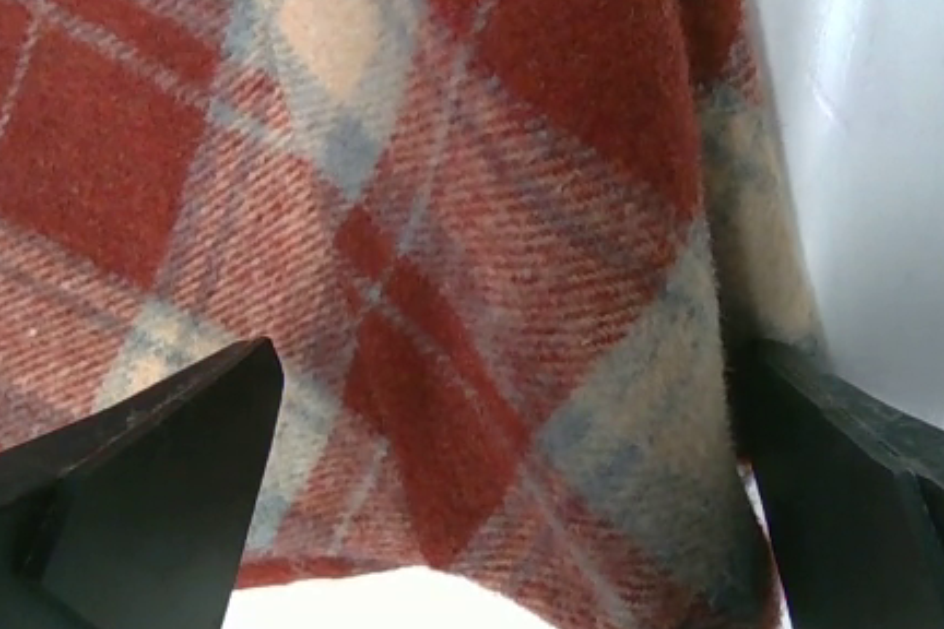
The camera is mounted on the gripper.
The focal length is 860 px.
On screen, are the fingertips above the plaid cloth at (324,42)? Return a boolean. False
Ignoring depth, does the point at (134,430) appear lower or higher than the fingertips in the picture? Lower
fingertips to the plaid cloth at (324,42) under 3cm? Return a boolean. False
